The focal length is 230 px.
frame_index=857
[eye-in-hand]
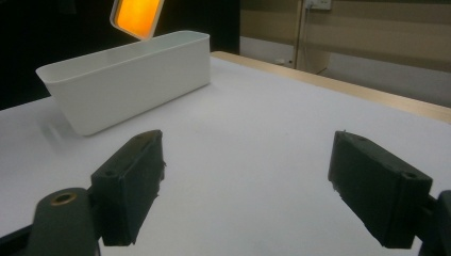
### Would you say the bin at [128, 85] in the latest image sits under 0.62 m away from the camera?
Yes

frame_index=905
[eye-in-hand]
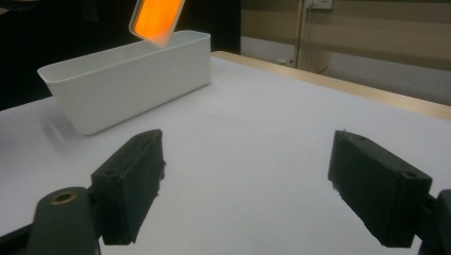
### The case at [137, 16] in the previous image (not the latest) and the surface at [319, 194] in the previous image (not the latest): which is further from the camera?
case at [137, 16] in the previous image (not the latest)

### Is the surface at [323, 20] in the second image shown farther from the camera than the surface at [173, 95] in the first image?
Yes

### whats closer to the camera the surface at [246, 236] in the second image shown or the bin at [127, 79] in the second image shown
surface at [246, 236] in the second image shown

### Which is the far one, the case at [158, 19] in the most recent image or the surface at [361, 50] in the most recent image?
surface at [361, 50] in the most recent image

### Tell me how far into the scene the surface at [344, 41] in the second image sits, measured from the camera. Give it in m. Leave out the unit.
1.524

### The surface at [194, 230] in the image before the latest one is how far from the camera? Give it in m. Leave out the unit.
0.216

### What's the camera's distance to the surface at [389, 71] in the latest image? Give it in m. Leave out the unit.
2.049

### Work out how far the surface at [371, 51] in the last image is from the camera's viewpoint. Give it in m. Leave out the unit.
1.447

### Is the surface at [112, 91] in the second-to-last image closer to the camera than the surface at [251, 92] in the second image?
Yes

